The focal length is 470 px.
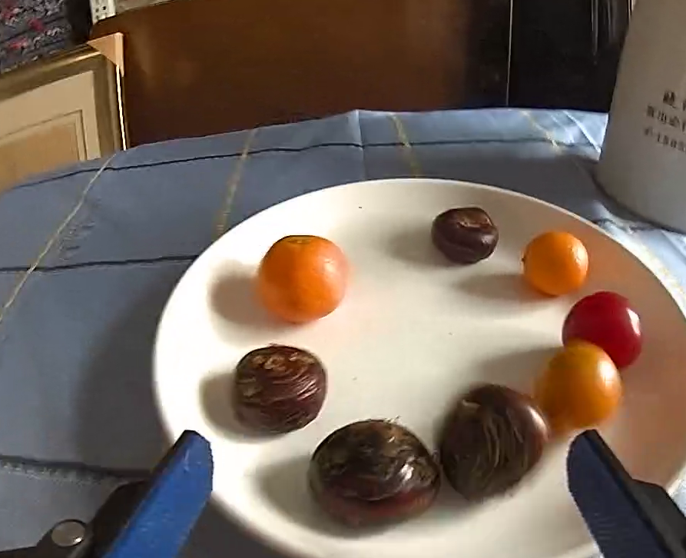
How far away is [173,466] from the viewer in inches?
3.47

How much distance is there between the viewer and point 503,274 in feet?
0.881

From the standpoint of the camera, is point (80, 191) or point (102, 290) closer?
point (102, 290)

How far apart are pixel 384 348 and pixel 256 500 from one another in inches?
4.12

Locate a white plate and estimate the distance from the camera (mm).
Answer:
(397,327), 239 mm

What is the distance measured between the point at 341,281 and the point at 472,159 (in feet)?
0.797

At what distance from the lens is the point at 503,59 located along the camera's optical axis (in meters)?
0.989

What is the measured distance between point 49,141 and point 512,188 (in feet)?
3.313

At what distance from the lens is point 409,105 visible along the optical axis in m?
1.036

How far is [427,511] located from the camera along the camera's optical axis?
153 mm

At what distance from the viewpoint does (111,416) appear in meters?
0.207

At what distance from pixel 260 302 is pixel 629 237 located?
271 mm

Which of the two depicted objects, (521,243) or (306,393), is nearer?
(306,393)

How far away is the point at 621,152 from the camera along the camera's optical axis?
0.340 metres

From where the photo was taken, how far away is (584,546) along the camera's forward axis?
4.39 inches

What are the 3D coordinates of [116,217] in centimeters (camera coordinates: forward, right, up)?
(36.5, -19.2, 5.3)

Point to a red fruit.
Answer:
[601, 327]

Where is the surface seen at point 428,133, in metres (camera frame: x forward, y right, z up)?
(0.467, 0.086, 0.151)

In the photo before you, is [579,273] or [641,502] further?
[579,273]
